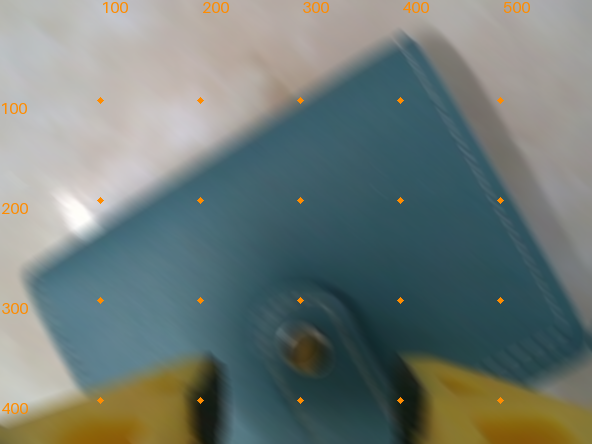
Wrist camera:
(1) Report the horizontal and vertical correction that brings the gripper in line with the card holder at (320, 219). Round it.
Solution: Right 0.00 m; up 0.02 m
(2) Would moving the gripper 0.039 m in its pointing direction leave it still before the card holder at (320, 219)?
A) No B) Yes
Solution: A)
